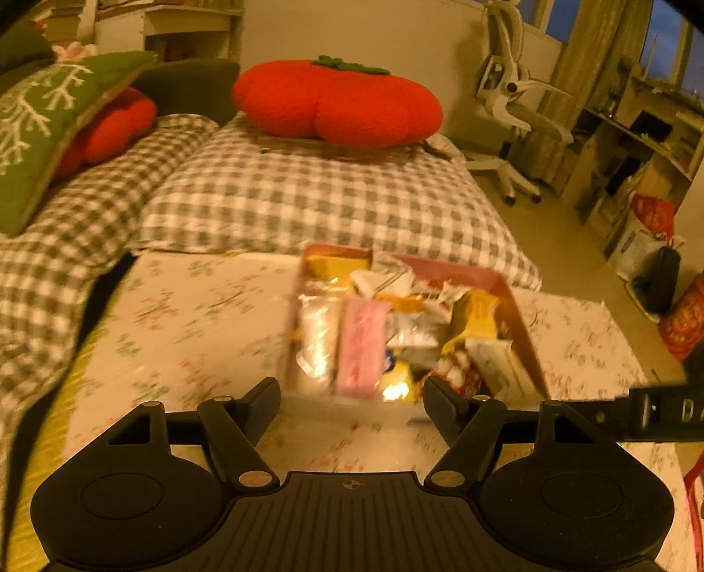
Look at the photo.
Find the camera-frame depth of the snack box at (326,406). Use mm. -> About 254 mm from the camera.
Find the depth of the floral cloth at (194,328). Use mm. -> About 312 mm from the camera.
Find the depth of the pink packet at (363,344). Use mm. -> About 270 mm from the camera.
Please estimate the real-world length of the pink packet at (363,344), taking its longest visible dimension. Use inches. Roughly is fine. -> Roughly 3 in at its longest.
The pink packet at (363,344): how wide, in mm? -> Best guess: 37 mm.
